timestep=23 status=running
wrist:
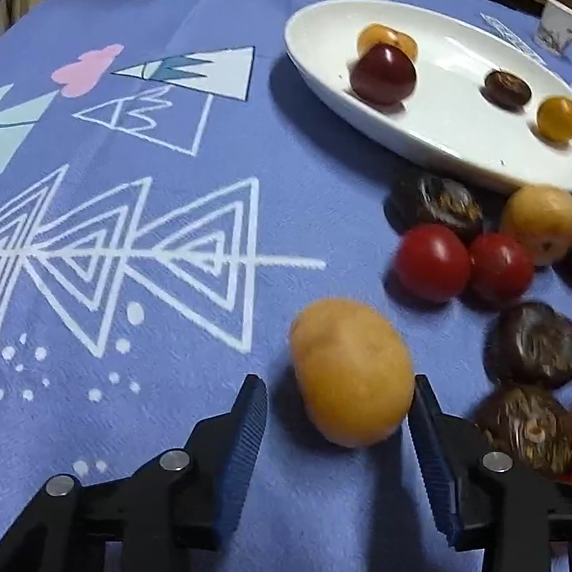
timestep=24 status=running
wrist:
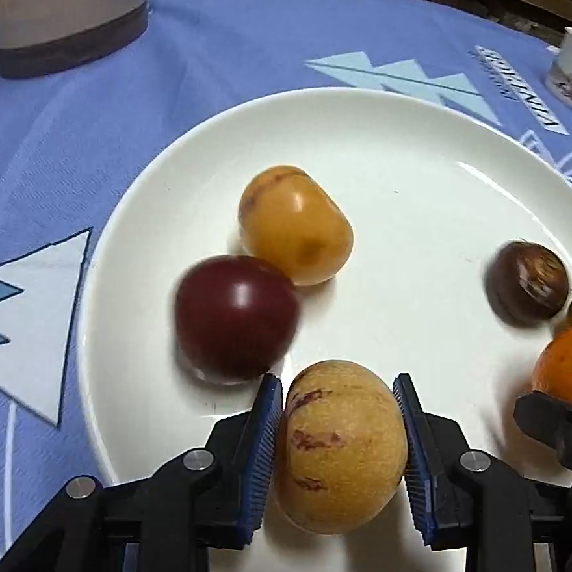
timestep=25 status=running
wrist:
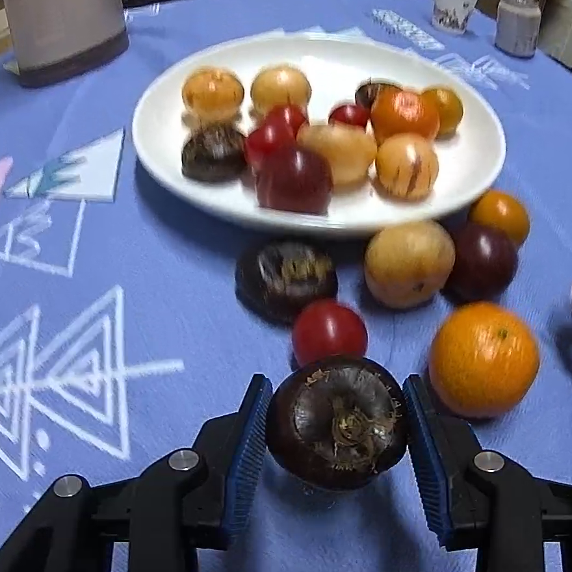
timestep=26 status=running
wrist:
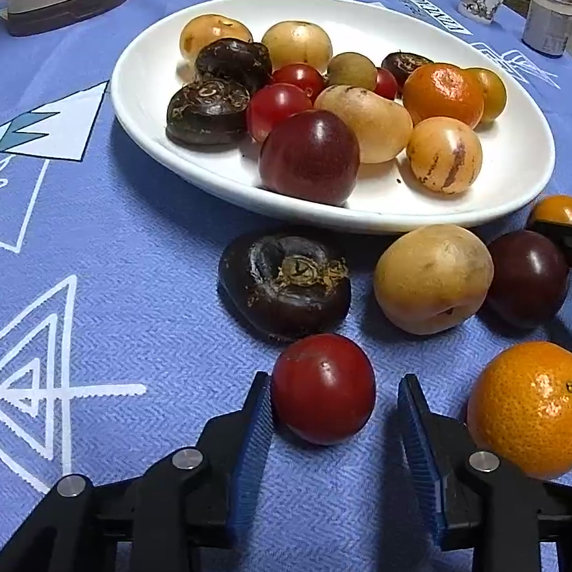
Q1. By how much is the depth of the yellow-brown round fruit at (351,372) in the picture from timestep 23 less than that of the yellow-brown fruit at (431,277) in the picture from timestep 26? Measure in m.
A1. 0.023 m

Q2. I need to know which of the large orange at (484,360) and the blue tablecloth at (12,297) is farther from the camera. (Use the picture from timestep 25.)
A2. the blue tablecloth

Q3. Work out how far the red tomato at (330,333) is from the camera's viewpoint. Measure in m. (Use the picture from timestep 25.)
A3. 0.154 m

